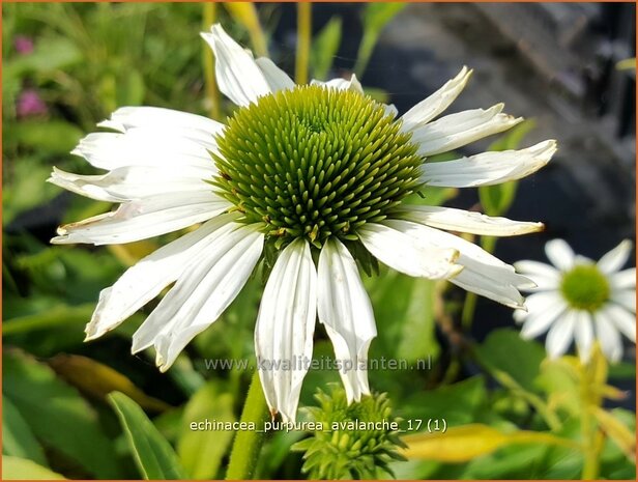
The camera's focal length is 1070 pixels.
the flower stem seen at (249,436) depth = 19 centimeters
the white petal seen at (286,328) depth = 17 centimeters
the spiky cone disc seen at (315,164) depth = 19 centimeters
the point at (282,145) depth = 19 centimeters
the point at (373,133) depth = 19 centimeters
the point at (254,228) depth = 19 centimeters
